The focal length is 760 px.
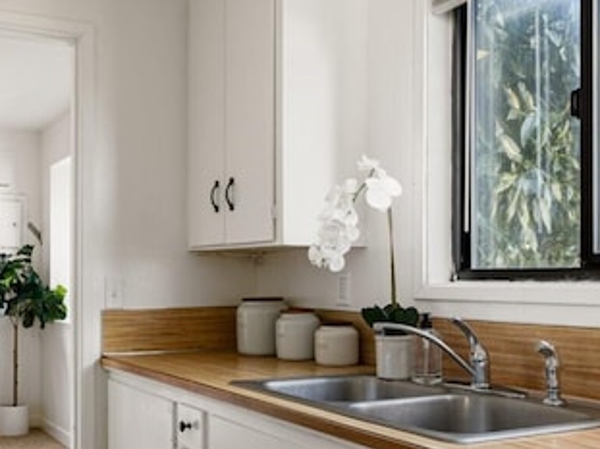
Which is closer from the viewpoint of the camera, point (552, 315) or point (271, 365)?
point (552, 315)

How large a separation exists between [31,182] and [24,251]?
63 cm

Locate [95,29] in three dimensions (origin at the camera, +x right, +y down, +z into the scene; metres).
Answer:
(-0.77, -0.73, 2.86)

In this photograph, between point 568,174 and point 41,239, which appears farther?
point 41,239

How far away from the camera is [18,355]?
228 inches

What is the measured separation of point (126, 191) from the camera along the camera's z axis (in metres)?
2.87

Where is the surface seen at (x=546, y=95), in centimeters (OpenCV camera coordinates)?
(65, -34, 218)

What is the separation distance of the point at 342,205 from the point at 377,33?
0.66 metres

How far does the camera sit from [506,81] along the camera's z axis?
2325 millimetres

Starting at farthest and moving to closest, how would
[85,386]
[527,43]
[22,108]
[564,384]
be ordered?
1. [22,108]
2. [85,386]
3. [527,43]
4. [564,384]

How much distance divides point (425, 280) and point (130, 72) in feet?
4.59

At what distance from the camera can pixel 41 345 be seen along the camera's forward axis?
5892mm

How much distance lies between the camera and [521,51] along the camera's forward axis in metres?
2.28

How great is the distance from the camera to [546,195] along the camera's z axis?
2.16 metres

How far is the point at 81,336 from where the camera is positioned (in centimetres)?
272

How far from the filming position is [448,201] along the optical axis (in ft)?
7.87

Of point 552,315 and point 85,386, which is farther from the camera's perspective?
point 85,386

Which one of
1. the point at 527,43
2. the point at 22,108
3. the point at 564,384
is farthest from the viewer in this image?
the point at 22,108

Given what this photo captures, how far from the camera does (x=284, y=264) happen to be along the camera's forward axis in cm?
298

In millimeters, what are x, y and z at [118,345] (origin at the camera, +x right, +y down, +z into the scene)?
(-679, 455, 2781)

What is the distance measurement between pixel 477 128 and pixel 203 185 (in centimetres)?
100

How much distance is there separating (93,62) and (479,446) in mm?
2114

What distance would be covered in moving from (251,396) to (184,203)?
134 centimetres
